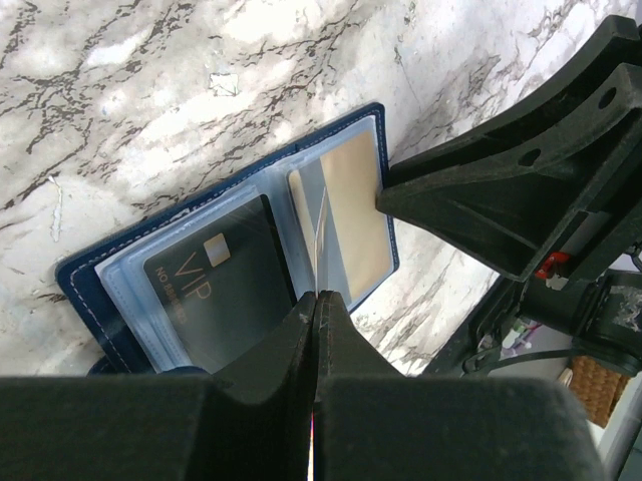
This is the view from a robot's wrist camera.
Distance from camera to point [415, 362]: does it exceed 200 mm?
Yes

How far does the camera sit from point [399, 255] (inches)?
Around 10.8 in

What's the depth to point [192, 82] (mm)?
Around 149 mm

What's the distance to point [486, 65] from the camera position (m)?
Around 0.275 m

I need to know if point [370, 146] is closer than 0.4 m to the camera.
Yes

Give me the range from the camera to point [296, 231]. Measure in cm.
Around 19.7 cm

